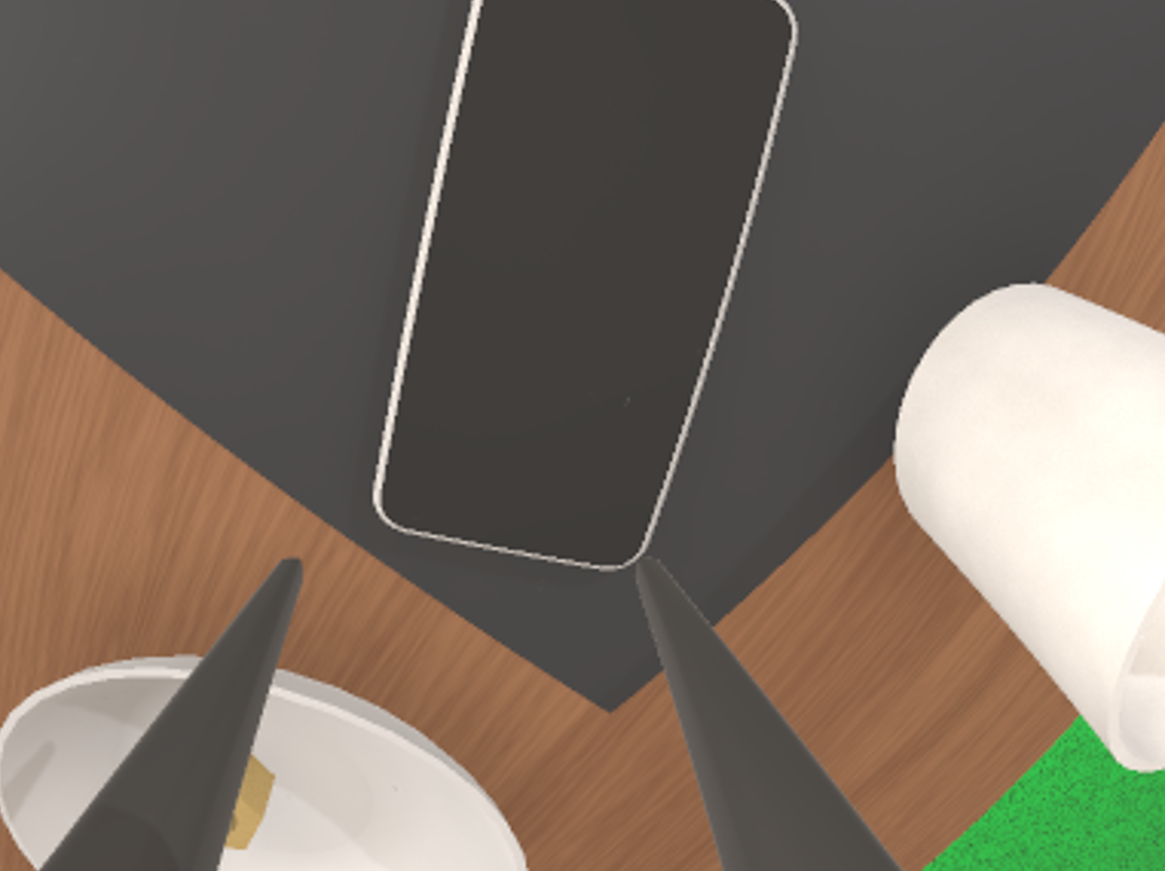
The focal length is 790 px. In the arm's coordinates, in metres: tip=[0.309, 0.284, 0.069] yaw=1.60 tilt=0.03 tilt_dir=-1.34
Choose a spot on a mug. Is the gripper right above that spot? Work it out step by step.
Mug: at (1111, 502)
Spot straight below the gripper: (478, 352)
Gap right in the image ≈ 0.123 m
Gap up in the image ≈ -0.004 m
Image right, in the arm's axes = (cos(yaw), sin(yaw)) = (cos(1.60), sin(1.60)) = (-0.029, 1.000)
Image up, in the arm's axes = (-sin(yaw), cos(yaw)) = (-1.000, -0.029)
Move = gap right × image right + gap up × image up = 0.123 × (-0.029, 1.000) + (-0.004) × (-1.000, -0.029) = (0.000, 0.123) m
Target = tip + move = (0.309, 0.284) + (0.000, 0.123) = (0.309, 0.407) m
Length of the move = √(0.000² + 0.123²) = 0.123 m
Lined up (within 0.02 m)? 0.123 ≥ 0.02, so no
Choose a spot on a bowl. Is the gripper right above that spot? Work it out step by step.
Bowl: at (328, 848)
Spot straight below the gripper: (478, 352)
Gap right in the image ≈ -0.057 m
Gap up in the image ≈ -0.196 m
Image right, in the arm's axes = (cos(yaw), sin(yaw)) = (cos(1.60), sin(1.60)) = (-0.029, 1.000)
Image up, in the arm's axes = (-sin(yaw), cos(yaw)) = (-1.000, -0.029)
Move = gap right × image right + gap up × image up = -0.057 × (-0.029, 1.000) + (-0.196) × (-1.000, -0.029) = (0.198, -0.051) m
Target = tip + move = (0.309, 0.284) + (0.198, -0.051) = (0.507, 0.233) m
Length of the move = √(0.198² + (-0.051)²) = 0.204 m
Lined up (within 0.02 m)? 0.204 ≥ 0.02, so no
